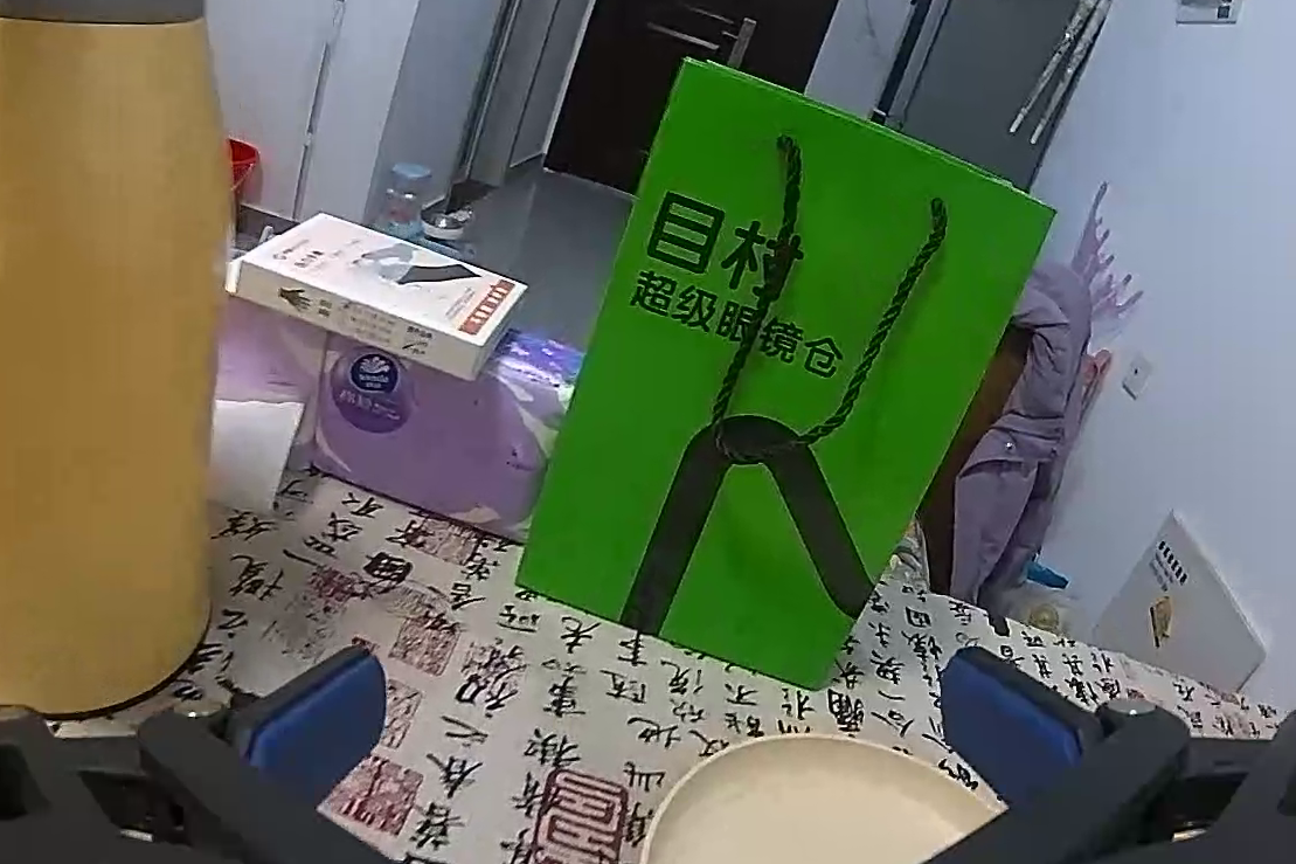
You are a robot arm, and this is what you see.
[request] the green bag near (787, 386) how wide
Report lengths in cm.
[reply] 17.1cm
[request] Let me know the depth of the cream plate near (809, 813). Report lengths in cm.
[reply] 36.4cm
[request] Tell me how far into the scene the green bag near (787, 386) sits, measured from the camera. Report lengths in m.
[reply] 0.382m
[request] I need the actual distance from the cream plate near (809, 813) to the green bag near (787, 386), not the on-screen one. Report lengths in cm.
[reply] 19.2cm
